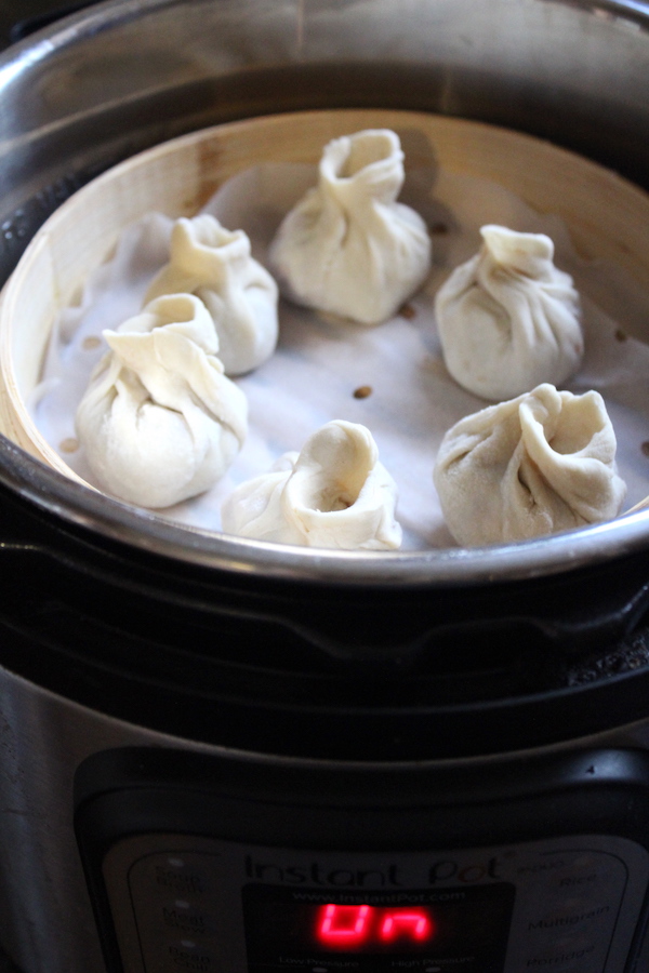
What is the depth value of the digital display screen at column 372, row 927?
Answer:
The distance between the lens and the digital display screen at column 372, row 927 is 13.6 in.
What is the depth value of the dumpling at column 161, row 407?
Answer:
The distance between the lens and the dumpling at column 161, row 407 is 17.3 in.
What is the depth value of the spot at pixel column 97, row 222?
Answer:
The distance between the lens and the spot at pixel column 97, row 222 is 19.2 in.
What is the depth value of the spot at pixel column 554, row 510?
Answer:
The distance between the lens and the spot at pixel column 554, row 510 is 15.9 in.
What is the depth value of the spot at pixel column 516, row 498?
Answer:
The distance between the lens and the spot at pixel column 516, row 498 is 15.9 in.
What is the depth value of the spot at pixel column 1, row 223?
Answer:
The distance between the lens and the spot at pixel column 1, row 223 is 18.3 in.
